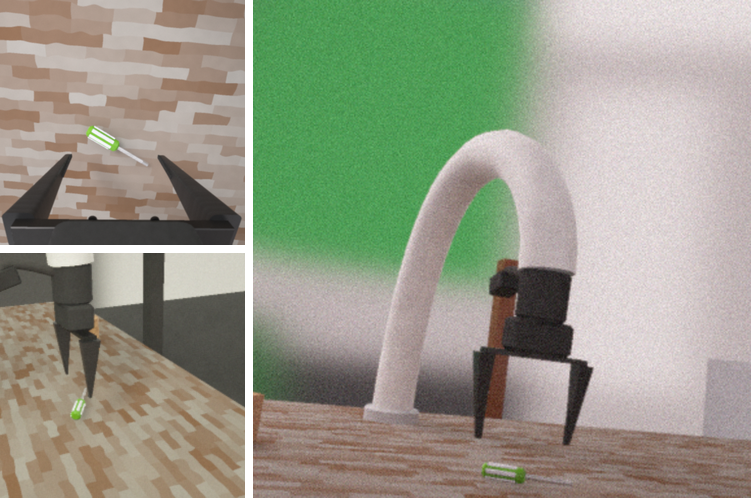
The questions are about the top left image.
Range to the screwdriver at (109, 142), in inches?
The camera is 8 inches from the screwdriver at (109, 142).

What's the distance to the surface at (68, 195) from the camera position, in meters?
Close to 0.24 meters.

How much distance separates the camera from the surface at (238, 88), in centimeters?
The surface at (238, 88) sits about 22 centimeters away.

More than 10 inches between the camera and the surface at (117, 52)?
no

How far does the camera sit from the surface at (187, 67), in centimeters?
20 centimeters or so.

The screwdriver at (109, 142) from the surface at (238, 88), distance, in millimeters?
Around 181 millimeters, point to point.

